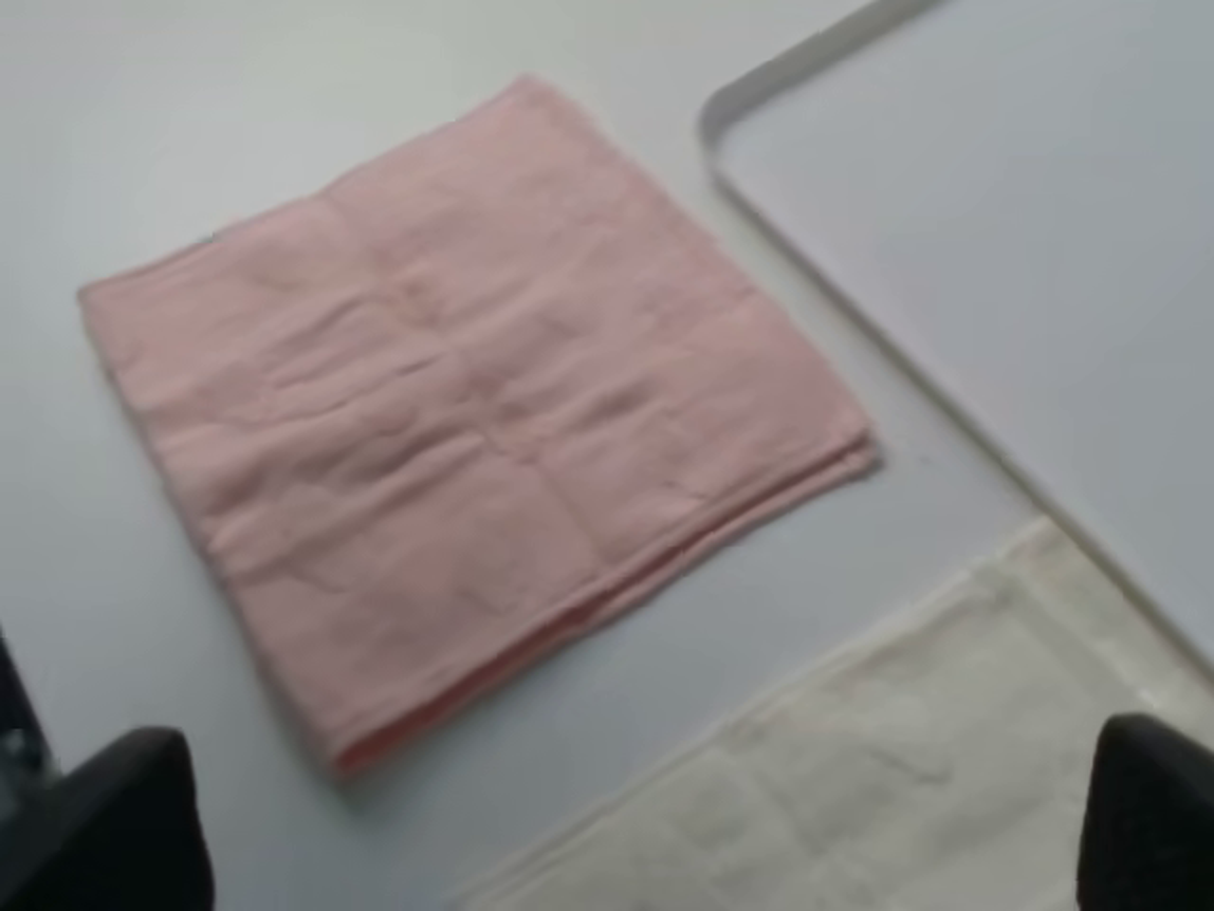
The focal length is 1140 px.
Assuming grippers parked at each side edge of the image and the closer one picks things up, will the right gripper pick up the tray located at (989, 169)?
Yes.

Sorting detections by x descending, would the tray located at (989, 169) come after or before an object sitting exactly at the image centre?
Before.

